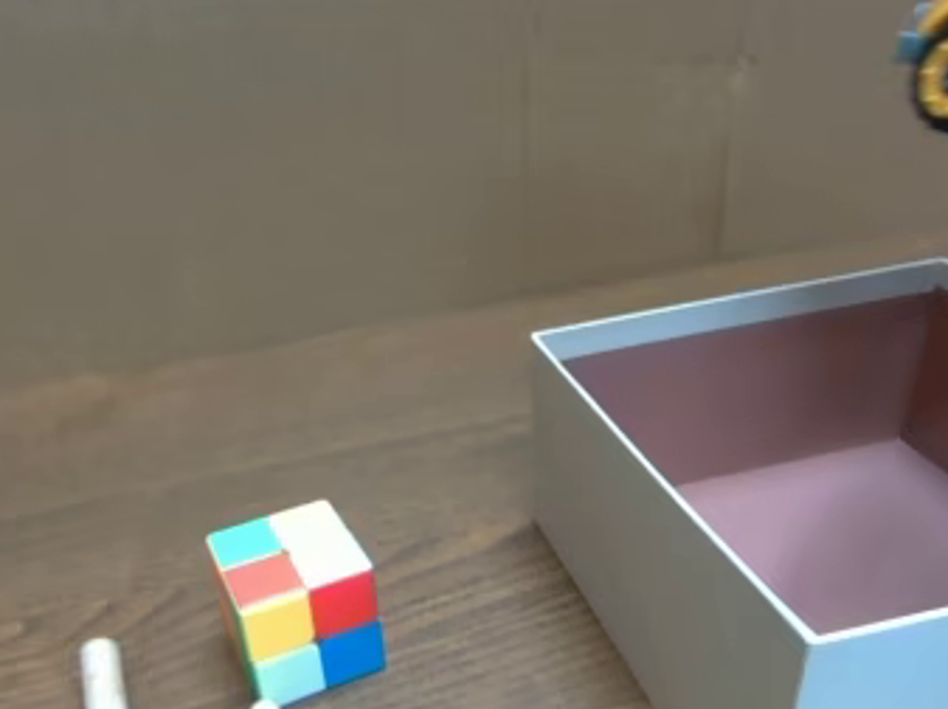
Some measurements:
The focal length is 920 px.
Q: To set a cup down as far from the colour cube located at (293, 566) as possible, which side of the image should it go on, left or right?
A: right
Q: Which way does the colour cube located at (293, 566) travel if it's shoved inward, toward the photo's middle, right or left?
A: right
